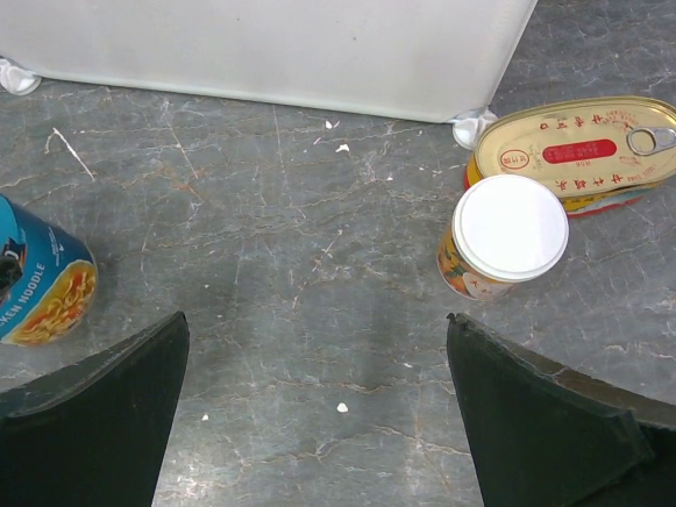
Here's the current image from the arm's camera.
Looking at the front of a transparency of this image, is the small white-topped can at pixel (505, 236) on the right or left of the tall blue-label can at pixel (43, 306)?

right

Claim one: the tall blue-label can at pixel (43, 306) sits left of the small white-topped can at pixel (505, 236). Claim two: the tall blue-label can at pixel (43, 306) sits right of the small white-topped can at pixel (505, 236). Which claim is false, the second claim or the first claim?

the second claim

